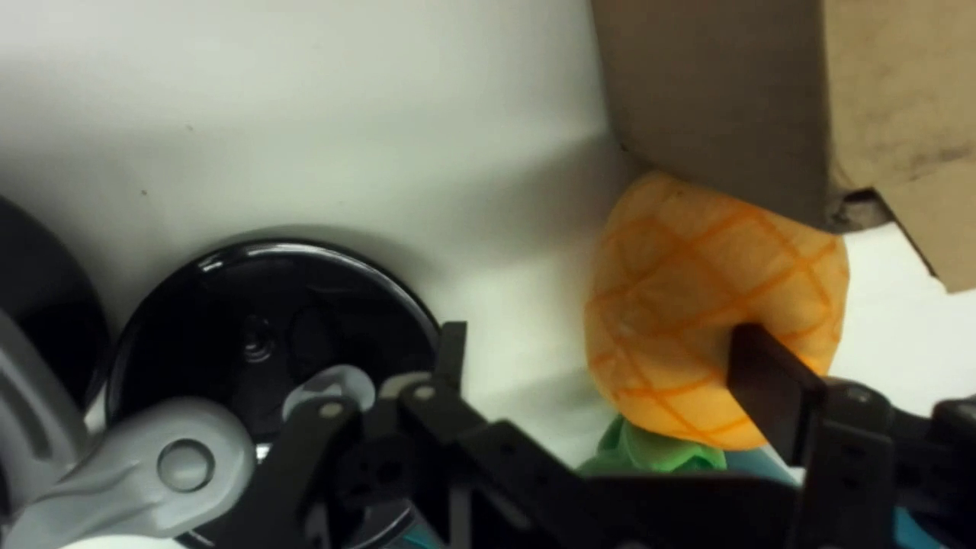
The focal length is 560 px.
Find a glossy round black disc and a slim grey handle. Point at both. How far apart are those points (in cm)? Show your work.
Glossy round black disc: at (221, 329), depth: about 18.4 cm
Slim grey handle: at (129, 480), depth: about 18.1 cm
Gap across the image: about 5.6 cm
Depth gap = 18.4 - 18.1 = 0.3 cm
Distance = sqrt(gap across the image^2 + depth gap^2) = sqrt(5.6^2 + 0.3^2) = 5.6 cm
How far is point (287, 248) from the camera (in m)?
0.182
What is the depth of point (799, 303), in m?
0.145
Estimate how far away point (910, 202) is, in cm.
9.5
